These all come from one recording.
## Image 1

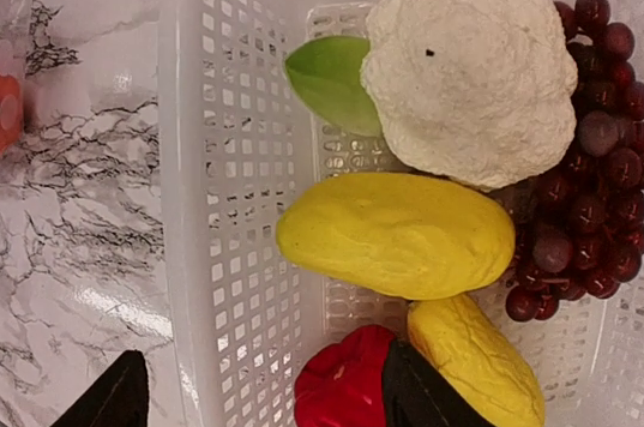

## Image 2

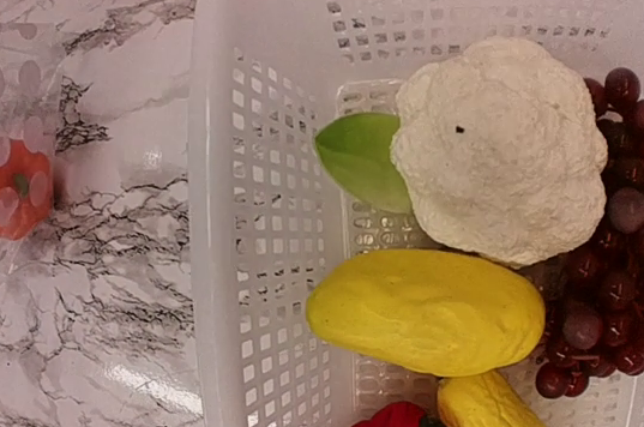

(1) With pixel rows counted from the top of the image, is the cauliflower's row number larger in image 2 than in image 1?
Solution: yes
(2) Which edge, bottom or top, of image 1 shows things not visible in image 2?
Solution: bottom
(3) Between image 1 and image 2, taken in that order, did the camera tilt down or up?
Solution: up
